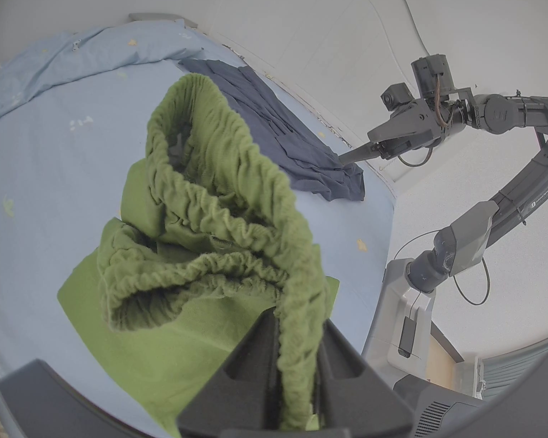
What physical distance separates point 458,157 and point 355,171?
428mm

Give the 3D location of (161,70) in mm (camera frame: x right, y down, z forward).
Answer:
(-345, -432, 412)

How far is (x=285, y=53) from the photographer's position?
0.633 m

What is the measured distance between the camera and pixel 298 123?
22.30 inches

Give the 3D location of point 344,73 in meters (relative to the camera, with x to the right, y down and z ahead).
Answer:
(0.258, -0.559, 0.561)

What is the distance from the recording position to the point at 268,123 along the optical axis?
47.4cm

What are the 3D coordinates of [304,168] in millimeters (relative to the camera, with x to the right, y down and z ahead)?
(75, -123, 441)

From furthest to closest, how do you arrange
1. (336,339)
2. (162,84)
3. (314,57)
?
(314,57), (162,84), (336,339)

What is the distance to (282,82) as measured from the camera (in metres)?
0.721

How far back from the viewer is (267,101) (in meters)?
0.535

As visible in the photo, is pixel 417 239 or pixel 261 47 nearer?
pixel 417 239

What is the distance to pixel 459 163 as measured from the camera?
17.79 inches

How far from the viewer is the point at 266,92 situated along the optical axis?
56.4 cm

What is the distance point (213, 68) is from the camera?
0.506m

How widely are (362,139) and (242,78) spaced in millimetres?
520

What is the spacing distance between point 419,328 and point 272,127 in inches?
23.67

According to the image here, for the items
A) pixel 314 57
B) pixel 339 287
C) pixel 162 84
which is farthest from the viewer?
pixel 314 57

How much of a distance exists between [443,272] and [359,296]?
0.637 ft

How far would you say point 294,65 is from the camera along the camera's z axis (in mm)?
647

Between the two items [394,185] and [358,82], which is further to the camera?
[394,185]

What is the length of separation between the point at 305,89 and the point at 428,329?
3.015 feet

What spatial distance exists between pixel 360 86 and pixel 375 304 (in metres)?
0.726

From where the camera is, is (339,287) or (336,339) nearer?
(336,339)
